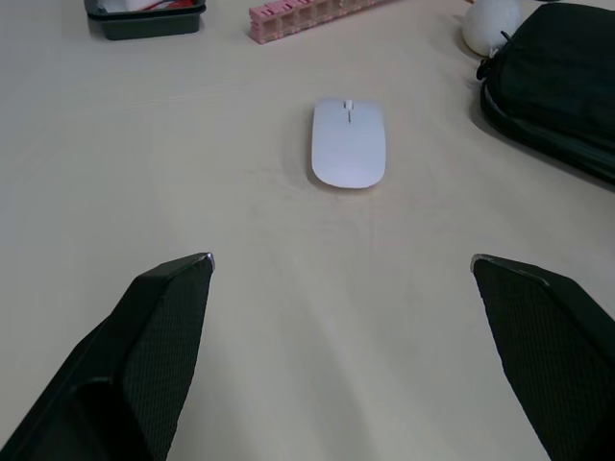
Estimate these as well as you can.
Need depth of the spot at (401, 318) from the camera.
It's roughly 19.6 cm from the lens.
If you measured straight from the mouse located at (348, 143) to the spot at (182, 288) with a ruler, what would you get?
Roughly 22.7 cm in a straight line.
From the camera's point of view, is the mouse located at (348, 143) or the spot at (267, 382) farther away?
The mouse located at (348, 143) is more distant.
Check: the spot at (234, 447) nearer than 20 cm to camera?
yep
